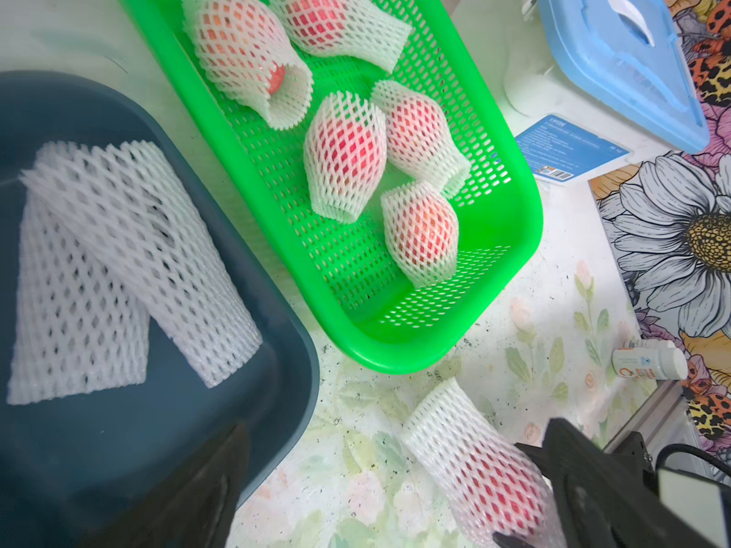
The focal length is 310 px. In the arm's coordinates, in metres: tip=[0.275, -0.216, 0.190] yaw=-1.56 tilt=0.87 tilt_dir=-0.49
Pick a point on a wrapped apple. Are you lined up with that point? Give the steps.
Wrapped apple: at (478, 469)
Spot straight below the gripper: (305, 394)
Error right in the picture ≈ 0.114 m
Error up in the picture ≈ -0.049 m
Picture right, in the arm's axes = (cos(yaw), sin(yaw)) = (cos(-1.56), sin(-1.56)) = (0.011, -1.000)
Picture up, in the arm's axes = (-sin(yaw), cos(yaw)) = (1.000, 0.011)
Move = error right × picture right + error up × picture up = 0.114 × (0.011, -1.000) + (-0.049) × (1.000, 0.011) = (-0.048, -0.115) m
Target = tip + move = (0.275, -0.216) + (-0.048, -0.115) = (0.227, -0.331) m
Length of the move = √((-0.048)² + (-0.115)²) = 0.125 m
Lined up (within 0.02 m)? 0.125 ≥ 0.02, so no
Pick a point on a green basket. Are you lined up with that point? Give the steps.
Green basket: at (517, 265)
Spot straight below the gripper: (305, 394)
Error right in the picture ≈ 0.174 m
Error up in the picture ≈ 0.096 m
Picture right, in the arm's axes = (cos(yaw), sin(yaw)) = (cos(-1.56), sin(-1.56)) = (0.011, -1.000)
Picture up, in the arm's axes = (-sin(yaw), cos(yaw)) = (1.000, 0.011)
Move = error right × picture right + error up × picture up = 0.174 × (0.011, -1.000) + 0.096 × (1.000, 0.011) = (0.098, -0.173) m
Target = tip + move = (0.275, -0.216) + (0.098, -0.173) = (0.373, -0.389) m
Length of the move = √(0.098² + (-0.173)²) = 0.199 m
Lined up (within 0.02 m)? 0.199 ≥ 0.02, so no
